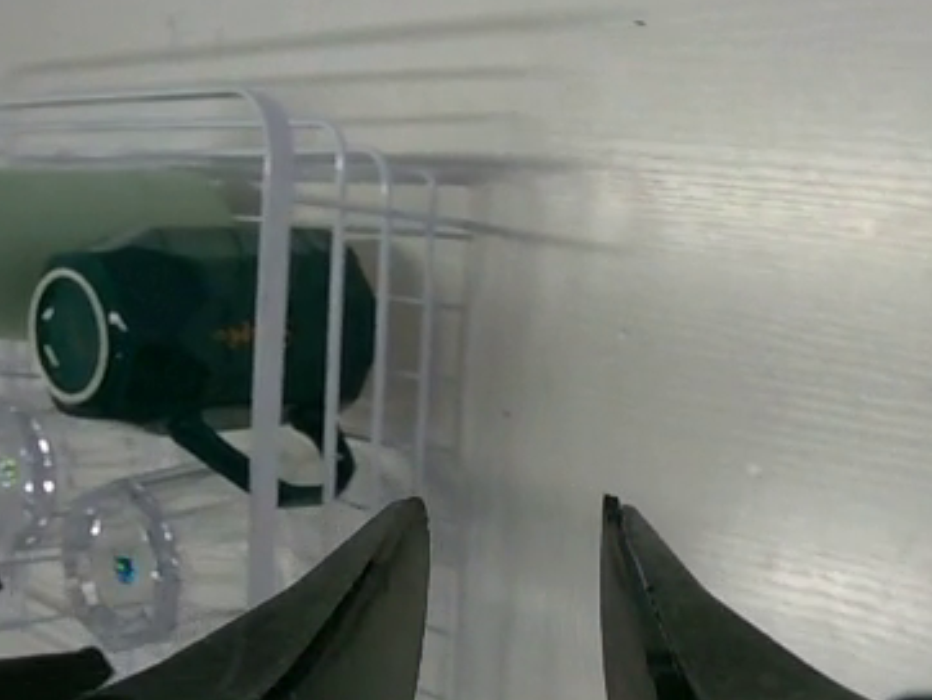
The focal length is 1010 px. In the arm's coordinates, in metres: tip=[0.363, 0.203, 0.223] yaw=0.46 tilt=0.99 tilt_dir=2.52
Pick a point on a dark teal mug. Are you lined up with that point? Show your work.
Dark teal mug: pixel (145, 340)
Spot straight below the gripper: (919, 433)
Error right in the image ≈ -0.217 m
Error up in the image ≈ 0.028 m
Image right, in the arm's axes = (cos(yaw), sin(yaw)) = (cos(0.46), sin(0.46)) = (0.896, 0.444)
Image up, in the arm's axes = (-sin(yaw), cos(yaw)) = (-0.444, 0.896)
Move = error right * image right + error up * image up = -0.217 * (0.896, 0.444) + 0.028 * (-0.444, 0.896) = (-0.207, -0.071) m
New position = tip + move = (0.363, 0.203) + (-0.207, -0.071) = (0.156, 0.132) m
Distance to move = sqrt((-0.207)^2 + (-0.071)^2) = 0.219 m
Lined up (within 0.02 m)? 0.219 >= 0.02, so no
